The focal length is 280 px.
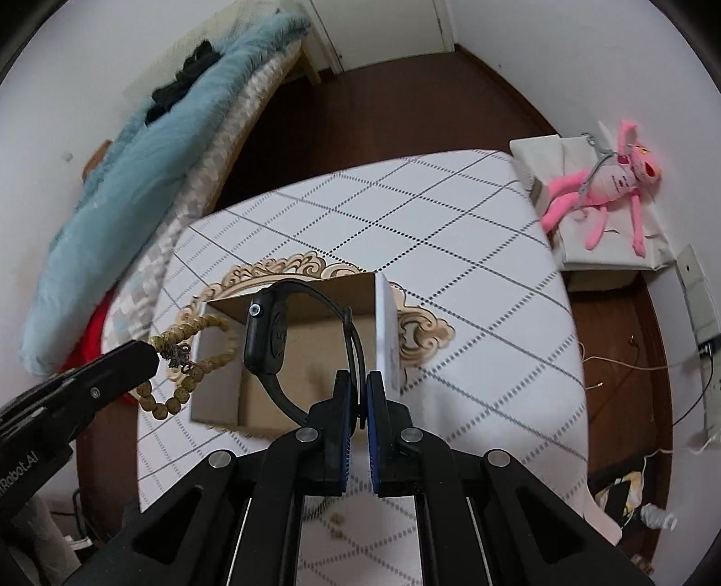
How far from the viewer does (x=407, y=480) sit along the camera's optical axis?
0.06m

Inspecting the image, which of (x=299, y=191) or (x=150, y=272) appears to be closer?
(x=299, y=191)

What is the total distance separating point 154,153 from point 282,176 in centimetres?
76.5

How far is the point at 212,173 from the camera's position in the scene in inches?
23.01

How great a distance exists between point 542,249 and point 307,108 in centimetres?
171.1

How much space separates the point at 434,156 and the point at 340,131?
106.4cm

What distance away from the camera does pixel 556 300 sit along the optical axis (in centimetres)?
21.8

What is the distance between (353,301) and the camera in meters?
0.24

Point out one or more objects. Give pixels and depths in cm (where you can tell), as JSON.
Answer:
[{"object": "pink plush toy", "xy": [607, 188]}, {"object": "black smartwatch", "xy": [267, 334], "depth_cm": 12.3}, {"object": "cardboard box", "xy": [292, 362], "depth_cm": 27.0}]

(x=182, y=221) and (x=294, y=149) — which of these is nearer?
(x=182, y=221)

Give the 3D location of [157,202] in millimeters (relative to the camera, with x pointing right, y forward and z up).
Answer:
(-417, 450, 194)

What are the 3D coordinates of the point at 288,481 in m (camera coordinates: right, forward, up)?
(-0.018, 0.058, -0.047)

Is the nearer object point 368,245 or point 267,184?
point 368,245

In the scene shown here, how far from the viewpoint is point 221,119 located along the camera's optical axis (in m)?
0.63

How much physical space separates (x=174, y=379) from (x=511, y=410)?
0.40 m

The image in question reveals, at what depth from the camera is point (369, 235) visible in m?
0.31

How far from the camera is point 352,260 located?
0.992 ft

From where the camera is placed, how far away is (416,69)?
4.492 ft
